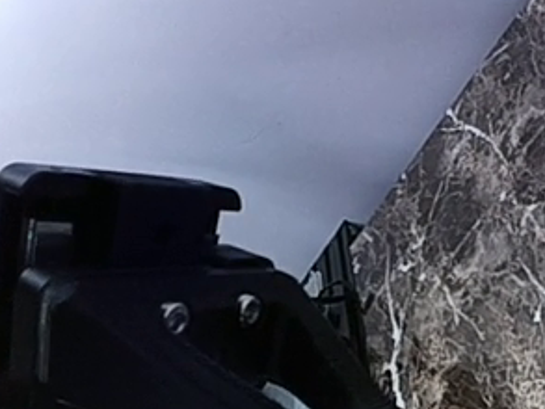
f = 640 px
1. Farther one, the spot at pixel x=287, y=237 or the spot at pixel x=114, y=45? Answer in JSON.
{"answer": "spot at pixel x=287, y=237"}
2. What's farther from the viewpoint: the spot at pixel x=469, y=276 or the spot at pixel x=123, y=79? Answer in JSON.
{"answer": "spot at pixel x=123, y=79"}
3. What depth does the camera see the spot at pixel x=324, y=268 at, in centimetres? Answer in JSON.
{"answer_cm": 74.6}
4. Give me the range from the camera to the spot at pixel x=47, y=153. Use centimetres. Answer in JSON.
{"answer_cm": 71.5}
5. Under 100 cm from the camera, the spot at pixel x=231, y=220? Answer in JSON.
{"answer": true}
